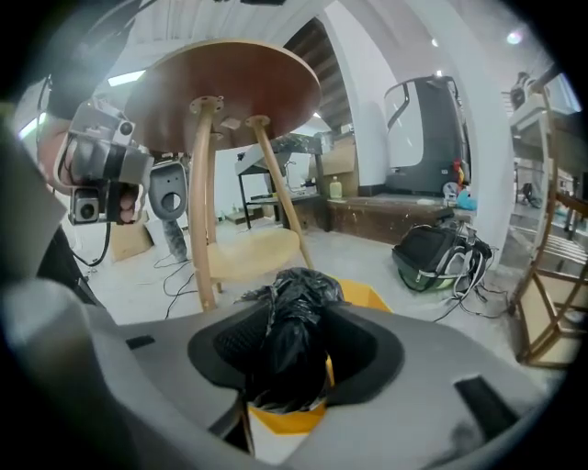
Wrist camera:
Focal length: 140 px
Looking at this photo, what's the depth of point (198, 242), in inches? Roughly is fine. 10 inches
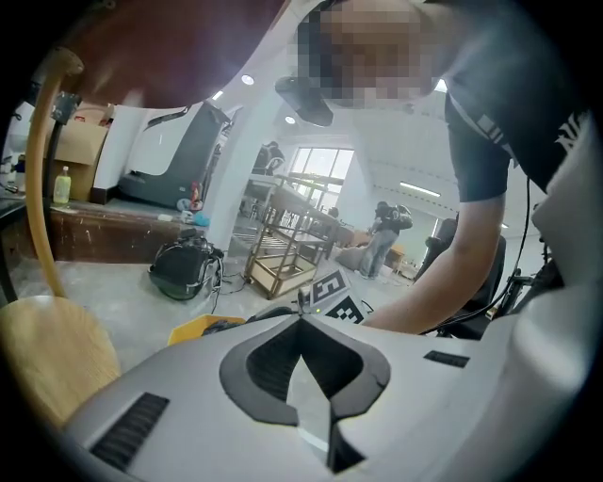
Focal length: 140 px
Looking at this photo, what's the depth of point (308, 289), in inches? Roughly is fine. 9 inches
